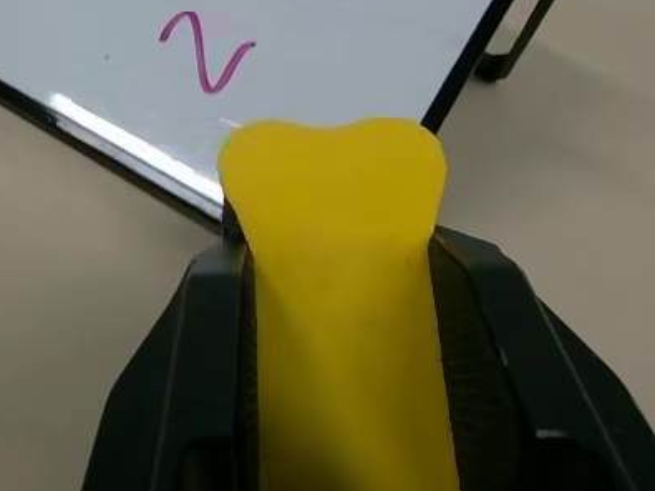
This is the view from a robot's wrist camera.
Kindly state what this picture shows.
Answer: The picture shows a black gripper holding a yellow, sponge-like object close to a white board marked with a purplish-pink squiggle.
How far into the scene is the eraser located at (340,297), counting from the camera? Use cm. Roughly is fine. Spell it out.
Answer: Nine centimetres.
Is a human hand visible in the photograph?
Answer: No, none is visible.
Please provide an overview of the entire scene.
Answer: A black gripper holds a yellow, sponge-like object in the foreground. Beyond it, a white board with a dark frame lies at an angle on a plain beige surface, and it bears a wavy purplish-pink mark. Part of a black bracket-like piece is visible beside the board at the upper right.
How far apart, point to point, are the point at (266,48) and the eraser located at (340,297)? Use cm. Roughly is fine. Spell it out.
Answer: Twelve centimetres.
